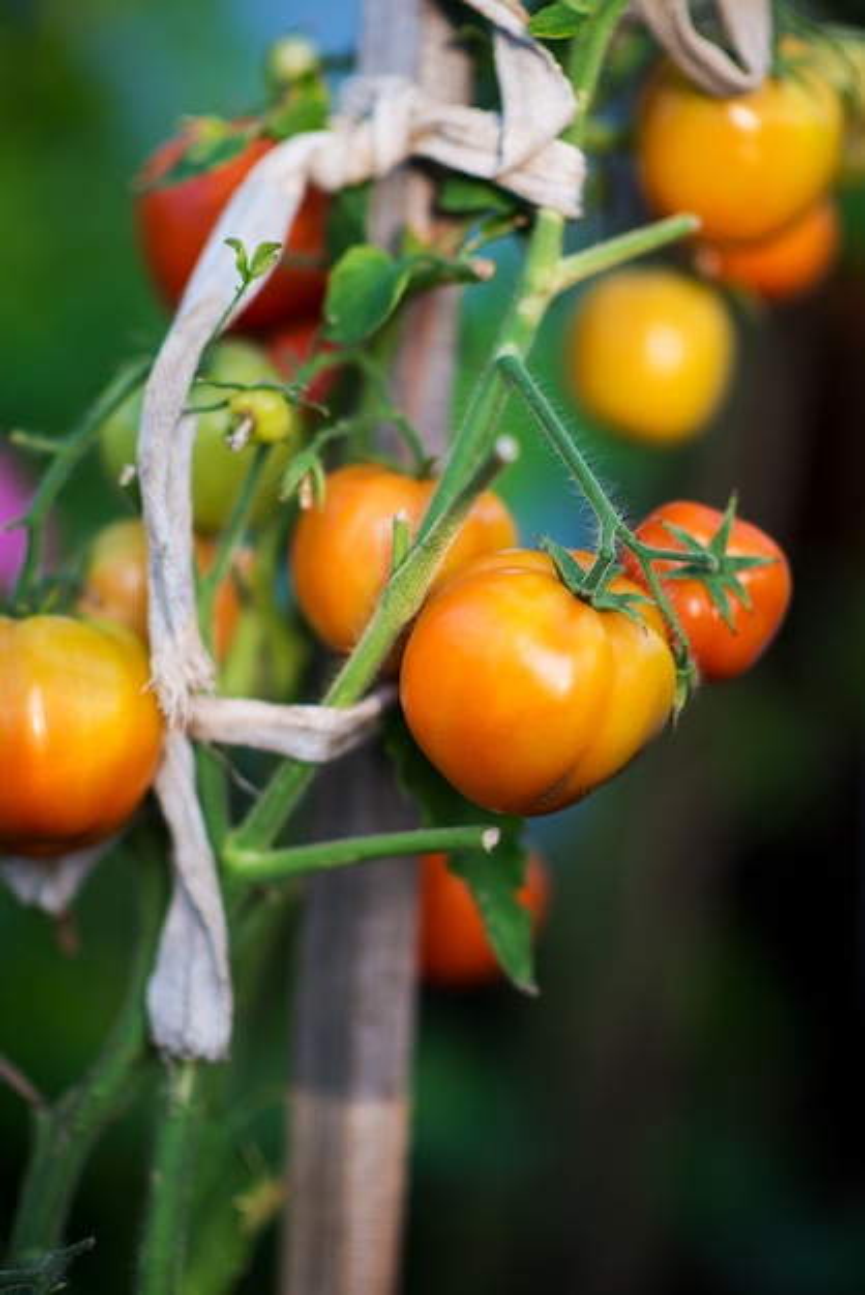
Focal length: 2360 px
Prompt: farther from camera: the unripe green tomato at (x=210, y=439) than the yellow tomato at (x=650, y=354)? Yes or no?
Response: No

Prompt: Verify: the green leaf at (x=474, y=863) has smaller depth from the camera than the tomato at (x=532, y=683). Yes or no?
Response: No

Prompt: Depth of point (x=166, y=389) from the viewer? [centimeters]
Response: 52.4

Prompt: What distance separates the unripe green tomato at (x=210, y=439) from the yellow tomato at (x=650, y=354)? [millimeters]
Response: 192

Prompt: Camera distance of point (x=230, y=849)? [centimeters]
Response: 54.7

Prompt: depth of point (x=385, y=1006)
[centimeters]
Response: 63.7

